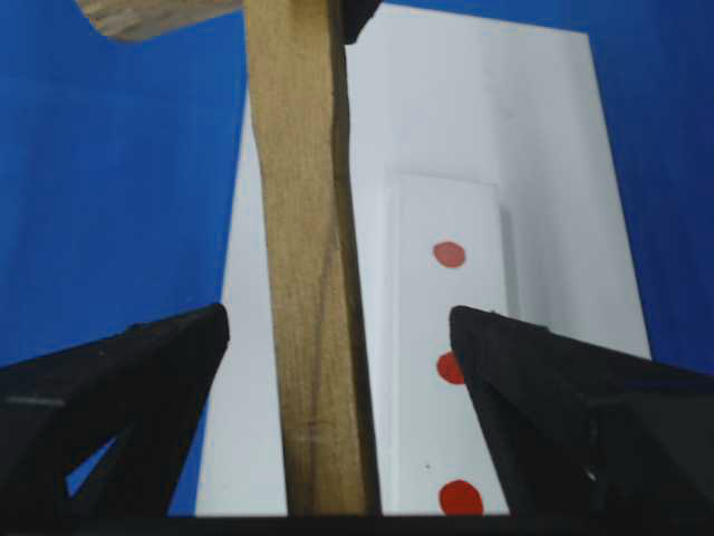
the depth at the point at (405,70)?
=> approximately 44.3cm
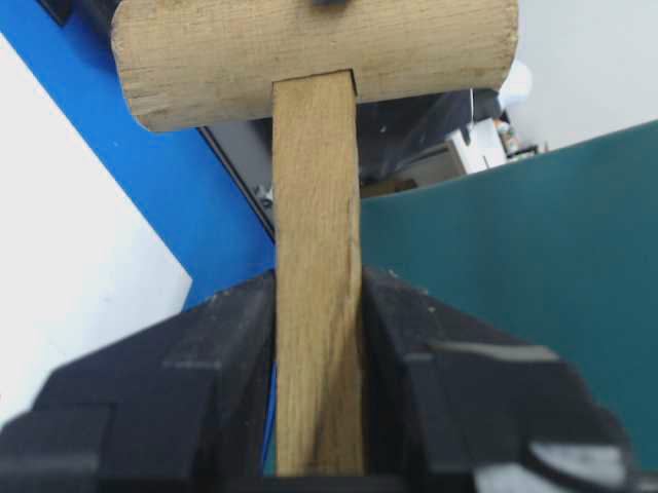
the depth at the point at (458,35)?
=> approximately 14.8cm
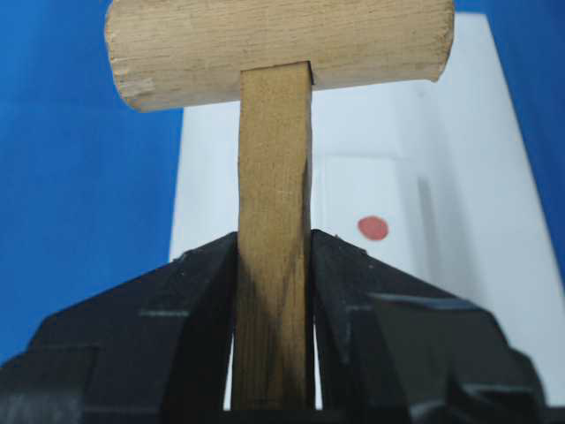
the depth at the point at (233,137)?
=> approximately 36.5cm
